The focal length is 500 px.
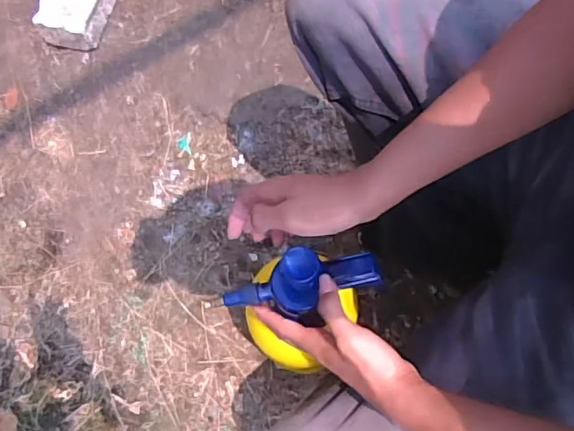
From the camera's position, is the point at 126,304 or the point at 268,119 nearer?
the point at 126,304

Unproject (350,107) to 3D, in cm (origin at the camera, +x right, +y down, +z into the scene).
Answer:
(5.8, -10.1, 46.1)

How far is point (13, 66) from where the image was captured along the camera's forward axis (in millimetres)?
931

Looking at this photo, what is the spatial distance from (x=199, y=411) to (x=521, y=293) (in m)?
0.47

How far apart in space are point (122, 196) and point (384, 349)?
57.4 centimetres

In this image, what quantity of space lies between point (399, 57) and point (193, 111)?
20.83 inches

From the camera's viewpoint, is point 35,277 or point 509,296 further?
point 35,277

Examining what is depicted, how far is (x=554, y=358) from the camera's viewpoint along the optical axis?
1.294 feet

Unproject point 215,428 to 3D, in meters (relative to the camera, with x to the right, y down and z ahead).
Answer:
(-0.098, 0.291, 0.693)

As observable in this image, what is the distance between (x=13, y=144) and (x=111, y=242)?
0.27 meters

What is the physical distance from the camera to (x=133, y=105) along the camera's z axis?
901 mm

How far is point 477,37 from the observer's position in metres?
0.40

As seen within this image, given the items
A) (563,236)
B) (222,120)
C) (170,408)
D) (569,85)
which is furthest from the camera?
(222,120)

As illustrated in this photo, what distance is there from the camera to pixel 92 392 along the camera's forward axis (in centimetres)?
71.5

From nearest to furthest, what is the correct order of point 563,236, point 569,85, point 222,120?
1. point 569,85
2. point 563,236
3. point 222,120

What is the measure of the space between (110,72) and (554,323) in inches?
32.38

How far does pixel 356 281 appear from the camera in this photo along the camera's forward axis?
0.47m

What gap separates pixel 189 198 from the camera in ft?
2.71

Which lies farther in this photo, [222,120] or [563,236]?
[222,120]

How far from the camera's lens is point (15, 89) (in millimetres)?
908

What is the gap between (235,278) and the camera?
0.76 meters

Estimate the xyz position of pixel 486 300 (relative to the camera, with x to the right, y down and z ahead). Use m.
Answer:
(0.166, 0.070, 0.421)

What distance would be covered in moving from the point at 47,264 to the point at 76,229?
0.227 feet
